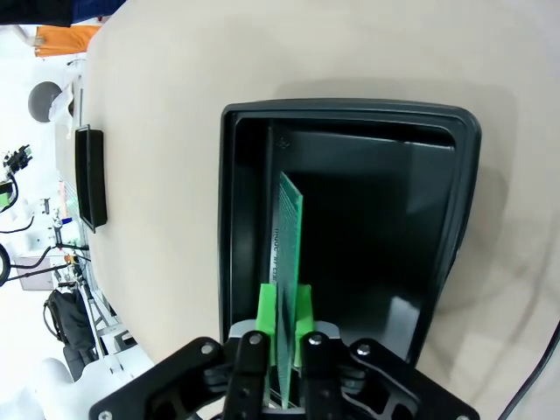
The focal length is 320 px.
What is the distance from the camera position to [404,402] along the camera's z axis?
77mm

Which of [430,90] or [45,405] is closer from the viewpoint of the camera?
[430,90]

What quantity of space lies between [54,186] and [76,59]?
4.230ft

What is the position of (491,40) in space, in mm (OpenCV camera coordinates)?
(90, -76, 97)

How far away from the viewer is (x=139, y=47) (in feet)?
1.06

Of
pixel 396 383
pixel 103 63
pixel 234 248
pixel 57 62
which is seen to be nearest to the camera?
pixel 396 383

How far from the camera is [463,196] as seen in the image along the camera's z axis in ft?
0.32

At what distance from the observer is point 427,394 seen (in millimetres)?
74

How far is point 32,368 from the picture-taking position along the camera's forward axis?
7.676 ft

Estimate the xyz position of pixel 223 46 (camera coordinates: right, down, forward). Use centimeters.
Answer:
(-4.4, -13.2, 21.5)

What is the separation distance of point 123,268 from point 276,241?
0.38m

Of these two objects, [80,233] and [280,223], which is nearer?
[280,223]

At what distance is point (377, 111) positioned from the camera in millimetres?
112

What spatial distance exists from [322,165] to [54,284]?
3053 millimetres

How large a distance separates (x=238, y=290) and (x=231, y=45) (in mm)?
178

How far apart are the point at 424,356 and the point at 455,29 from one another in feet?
0.53

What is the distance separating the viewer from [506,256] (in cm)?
11.0

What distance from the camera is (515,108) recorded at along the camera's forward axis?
97mm

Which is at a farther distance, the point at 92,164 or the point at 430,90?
the point at 92,164

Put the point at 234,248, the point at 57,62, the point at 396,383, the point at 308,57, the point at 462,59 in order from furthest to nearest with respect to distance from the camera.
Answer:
the point at 57,62, the point at 234,248, the point at 308,57, the point at 462,59, the point at 396,383

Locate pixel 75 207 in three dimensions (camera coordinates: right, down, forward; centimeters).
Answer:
(-117.3, -5.8, 152.9)

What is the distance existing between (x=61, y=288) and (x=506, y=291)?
2160 millimetres

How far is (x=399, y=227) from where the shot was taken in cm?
14.4
